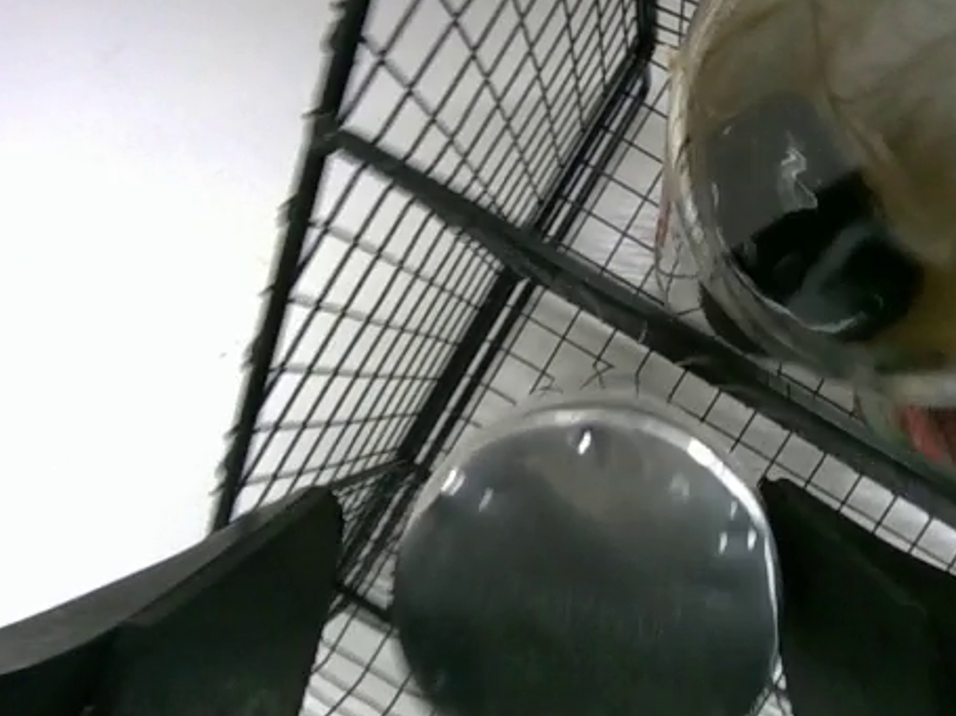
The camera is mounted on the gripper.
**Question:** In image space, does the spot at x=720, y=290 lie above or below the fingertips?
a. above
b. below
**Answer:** a

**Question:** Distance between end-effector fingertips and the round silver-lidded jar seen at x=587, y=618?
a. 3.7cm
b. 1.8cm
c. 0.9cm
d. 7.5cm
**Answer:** a

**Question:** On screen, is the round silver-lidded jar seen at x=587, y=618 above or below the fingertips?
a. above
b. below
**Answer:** b

